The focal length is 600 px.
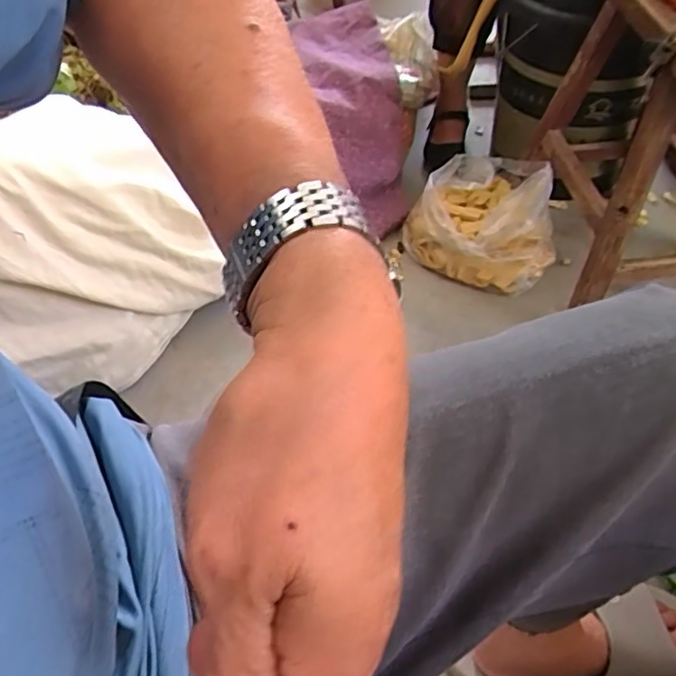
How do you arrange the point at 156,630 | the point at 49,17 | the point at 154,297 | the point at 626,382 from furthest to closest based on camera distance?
the point at 154,297 → the point at 626,382 → the point at 156,630 → the point at 49,17

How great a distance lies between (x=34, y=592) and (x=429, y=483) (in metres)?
0.183

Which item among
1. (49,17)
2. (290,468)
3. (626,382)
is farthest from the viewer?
(626,382)

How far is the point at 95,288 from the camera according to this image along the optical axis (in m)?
0.814

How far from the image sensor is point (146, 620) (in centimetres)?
24.3

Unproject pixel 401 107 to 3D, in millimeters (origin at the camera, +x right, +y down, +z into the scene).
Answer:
(123, -445, 1161)

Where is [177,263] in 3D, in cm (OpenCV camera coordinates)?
(-23.7, -11.0, 88.8)

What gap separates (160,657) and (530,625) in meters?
0.408

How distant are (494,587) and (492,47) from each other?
1.653 metres

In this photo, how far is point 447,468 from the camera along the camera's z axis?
303 millimetres

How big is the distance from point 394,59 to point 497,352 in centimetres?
102.4

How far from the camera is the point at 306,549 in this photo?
14.4 centimetres

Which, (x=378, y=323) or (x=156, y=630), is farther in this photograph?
(x=156, y=630)

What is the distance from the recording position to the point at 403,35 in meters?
1.228

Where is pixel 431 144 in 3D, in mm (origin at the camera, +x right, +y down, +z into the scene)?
(201, -416, 1289)

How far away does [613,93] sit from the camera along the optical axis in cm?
102.7

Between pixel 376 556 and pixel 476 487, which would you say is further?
pixel 476 487

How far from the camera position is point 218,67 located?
0.195 meters

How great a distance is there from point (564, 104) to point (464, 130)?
34.2cm

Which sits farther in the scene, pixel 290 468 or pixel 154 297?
pixel 154 297

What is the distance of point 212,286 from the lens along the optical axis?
0.944 meters

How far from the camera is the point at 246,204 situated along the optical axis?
7.35 inches

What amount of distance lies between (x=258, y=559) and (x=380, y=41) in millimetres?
1285
